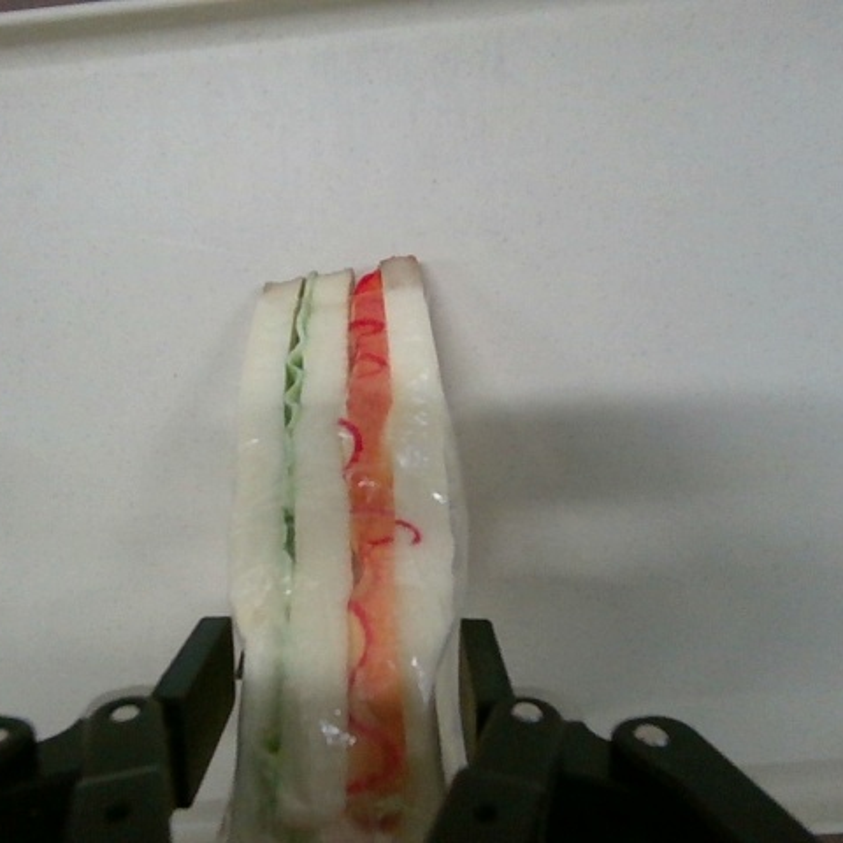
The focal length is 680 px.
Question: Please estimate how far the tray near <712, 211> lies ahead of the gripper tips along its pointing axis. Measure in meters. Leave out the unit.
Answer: 0.048

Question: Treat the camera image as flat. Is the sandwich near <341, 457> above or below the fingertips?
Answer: above

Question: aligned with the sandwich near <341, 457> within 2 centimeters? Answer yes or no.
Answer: no

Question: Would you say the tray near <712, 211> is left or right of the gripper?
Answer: right

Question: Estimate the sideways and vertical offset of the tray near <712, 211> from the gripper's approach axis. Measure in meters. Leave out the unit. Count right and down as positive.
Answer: (0.102, -0.108)

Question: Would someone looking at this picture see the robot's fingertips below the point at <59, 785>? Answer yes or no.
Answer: no

